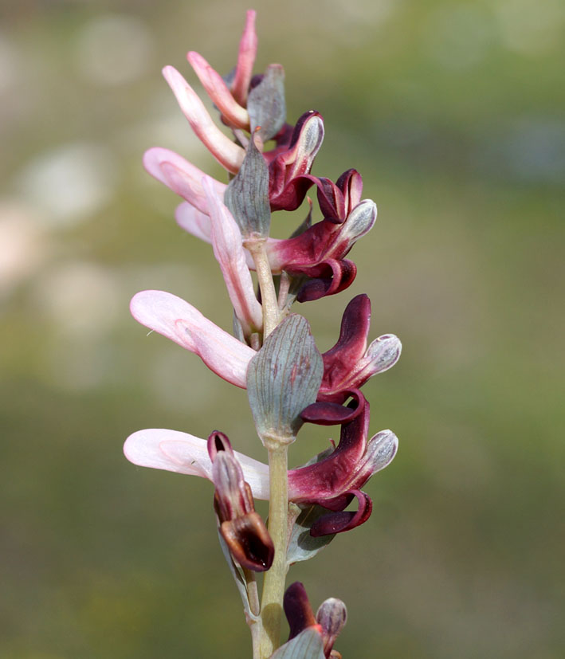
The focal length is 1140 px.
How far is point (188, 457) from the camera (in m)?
0.098
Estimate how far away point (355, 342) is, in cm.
9.6
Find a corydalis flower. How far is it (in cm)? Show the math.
Position in the image: (303, 480)
Endpoints: (123, 449), (382, 468)
Span in pixels = √((382 − 123)² + (468 − 449)²) = 260 px
Real span ≈ 2.2 cm
Distance = focal length × real span / span in pixels = 1140 × 2.2 / 260 = 9.6 cm
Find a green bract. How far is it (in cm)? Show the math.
Position in the image: (284, 379)
Endpoints: (272, 440), (296, 314)
Span in pixels = √((296 − 272)² + (440 − 314)²) = 128 px
Real span ≈ 1.0 cm
Distance = focal length × real span / span in pixels = 1140 × 1.0 / 128 = 8.9 cm
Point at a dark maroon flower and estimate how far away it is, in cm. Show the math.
Position in the image: (238, 509)
Endpoints: (213, 433), (259, 571)
Span in pixels = √((259 − 213)² + (571 − 433)²) = 145 px
Real span ≈ 1.1 cm
Distance = focal length × real span / span in pixels = 1140 × 1.1 / 145 = 8.6 cm
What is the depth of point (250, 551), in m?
0.088
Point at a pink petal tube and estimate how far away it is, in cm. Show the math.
Position in the image: (233, 261)
Endpoints: (207, 177), (253, 330)
Span in pixels = √((253 − 207)² + (330 − 177)²) = 160 px
Real span ≈ 1.3 cm
Distance = focal length × real span / span in pixels = 1140 × 1.3 / 160 = 9.3 cm
